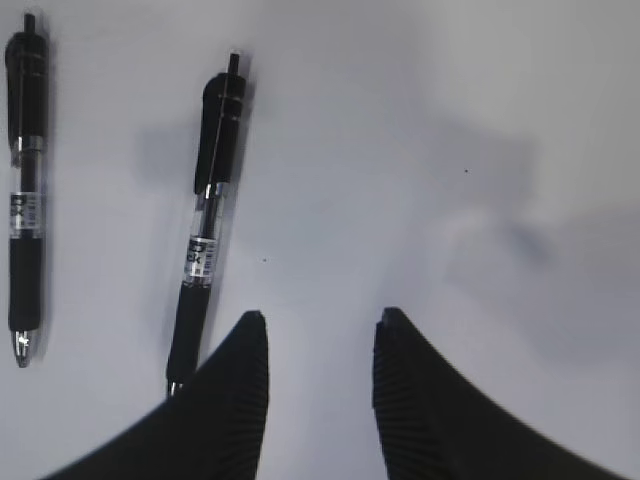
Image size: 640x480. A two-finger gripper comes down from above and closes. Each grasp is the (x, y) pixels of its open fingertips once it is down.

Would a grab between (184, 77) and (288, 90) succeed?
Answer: No

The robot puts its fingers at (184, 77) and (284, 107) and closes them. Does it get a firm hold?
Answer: No

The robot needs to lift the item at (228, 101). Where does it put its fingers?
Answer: [[158, 206], [259, 228]]

